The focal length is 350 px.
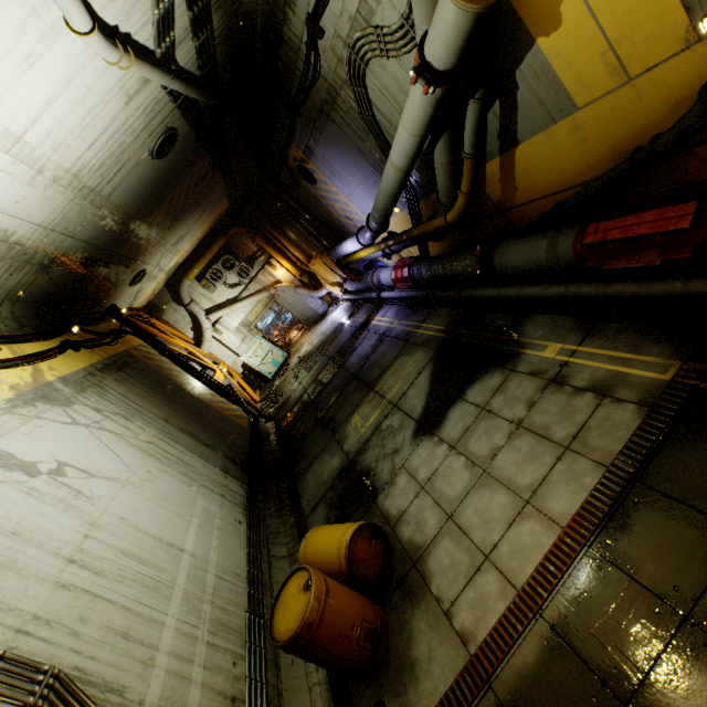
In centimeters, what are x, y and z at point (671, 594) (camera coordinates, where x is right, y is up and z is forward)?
(236, -179, 263)

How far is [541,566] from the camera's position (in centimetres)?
339

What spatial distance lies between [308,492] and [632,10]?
28.7 ft

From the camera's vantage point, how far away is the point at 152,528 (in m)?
5.15

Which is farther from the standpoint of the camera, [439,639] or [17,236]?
[17,236]

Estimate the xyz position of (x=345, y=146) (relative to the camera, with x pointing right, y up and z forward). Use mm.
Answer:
(-216, 5411, 9234)

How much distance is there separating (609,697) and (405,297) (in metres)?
9.09

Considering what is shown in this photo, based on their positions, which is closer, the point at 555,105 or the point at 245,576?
the point at 555,105

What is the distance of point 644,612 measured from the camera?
2674mm

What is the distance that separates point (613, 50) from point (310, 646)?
7.23 metres

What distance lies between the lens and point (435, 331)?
819cm

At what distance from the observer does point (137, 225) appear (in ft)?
32.7

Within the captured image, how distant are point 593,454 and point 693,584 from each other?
50.9 inches

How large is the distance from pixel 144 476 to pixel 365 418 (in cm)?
442

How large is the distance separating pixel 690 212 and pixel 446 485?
13.8 feet

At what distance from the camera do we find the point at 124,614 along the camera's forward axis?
3.80 metres

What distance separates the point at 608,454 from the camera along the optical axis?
3.60 m

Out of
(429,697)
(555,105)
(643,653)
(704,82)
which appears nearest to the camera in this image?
(643,653)

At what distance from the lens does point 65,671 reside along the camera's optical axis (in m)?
3.04

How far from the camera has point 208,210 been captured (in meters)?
15.0

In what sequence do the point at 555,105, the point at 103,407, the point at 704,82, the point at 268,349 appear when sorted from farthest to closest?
the point at 268,349, the point at 103,407, the point at 555,105, the point at 704,82

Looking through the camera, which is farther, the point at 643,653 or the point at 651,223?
the point at 651,223

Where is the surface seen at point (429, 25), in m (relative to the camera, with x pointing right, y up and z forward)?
(0.92, 3.98, 4.29)
